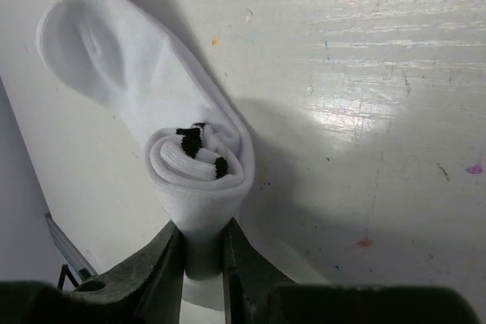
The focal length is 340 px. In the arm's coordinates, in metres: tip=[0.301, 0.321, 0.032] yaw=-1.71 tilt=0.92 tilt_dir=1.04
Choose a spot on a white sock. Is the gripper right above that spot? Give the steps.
White sock: at (103, 46)
Where the gripper would land: (239, 206)
Error right in the image ≈ -0.077 m
Error up in the image ≈ 0.063 m
Image right, in the arm's axes = (cos(yaw), sin(yaw)) = (cos(-1.71), sin(-1.71)) = (-0.139, -0.990)
Image up, in the arm's axes = (-sin(yaw), cos(yaw)) = (0.990, -0.139)
Move = error right × image right + error up × image up = -0.077 × (-0.139, -0.990) + 0.063 × (0.990, -0.139) = (0.073, 0.067) m
New position = tip + move = (0.301, 0.321) + (0.073, 0.067) = (0.374, 0.388) m
Distance to move = √(0.073² + 0.067²) = 0.099 m
Lined up (within 0.02 m)? 0.099 ≥ 0.02, so no
